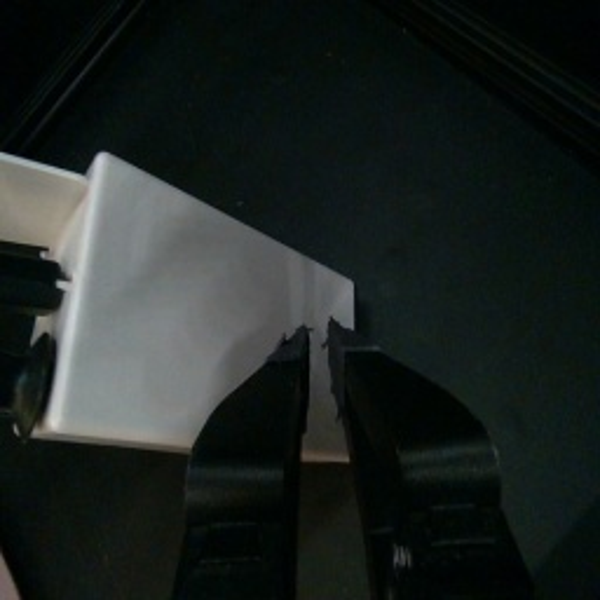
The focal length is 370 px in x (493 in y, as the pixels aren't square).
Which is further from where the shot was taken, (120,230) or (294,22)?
(294,22)

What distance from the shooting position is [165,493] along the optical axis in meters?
0.229

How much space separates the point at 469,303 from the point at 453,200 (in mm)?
52

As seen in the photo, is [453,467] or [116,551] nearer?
[453,467]

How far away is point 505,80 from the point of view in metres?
0.238

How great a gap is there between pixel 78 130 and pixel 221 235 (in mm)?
293

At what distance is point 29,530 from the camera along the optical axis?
25.0cm

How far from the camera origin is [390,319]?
8.60 inches

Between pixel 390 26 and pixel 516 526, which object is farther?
pixel 390 26

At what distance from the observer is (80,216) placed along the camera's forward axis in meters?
0.122

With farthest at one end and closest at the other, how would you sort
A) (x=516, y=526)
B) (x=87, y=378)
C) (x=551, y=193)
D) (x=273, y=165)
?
1. (x=273, y=165)
2. (x=551, y=193)
3. (x=516, y=526)
4. (x=87, y=378)

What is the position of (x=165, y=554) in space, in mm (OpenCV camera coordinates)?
(-81, 114, 219)

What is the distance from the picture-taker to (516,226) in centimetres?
21.2

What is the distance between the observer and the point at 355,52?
28.3 centimetres

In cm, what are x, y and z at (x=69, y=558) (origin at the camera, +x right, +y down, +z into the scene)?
(-14.9, 12.5, 23.6)

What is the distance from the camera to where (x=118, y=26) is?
13.35 inches

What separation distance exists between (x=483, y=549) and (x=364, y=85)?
25.7 centimetres

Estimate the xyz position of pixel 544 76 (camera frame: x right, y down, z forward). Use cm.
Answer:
(15.1, -10.4, 22.5)

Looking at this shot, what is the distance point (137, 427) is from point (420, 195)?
0.192 meters

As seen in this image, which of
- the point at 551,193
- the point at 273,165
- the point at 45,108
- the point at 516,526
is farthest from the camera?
the point at 45,108

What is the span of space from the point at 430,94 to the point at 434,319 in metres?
0.123

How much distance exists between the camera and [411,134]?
249 millimetres

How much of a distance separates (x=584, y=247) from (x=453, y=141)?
0.289 feet
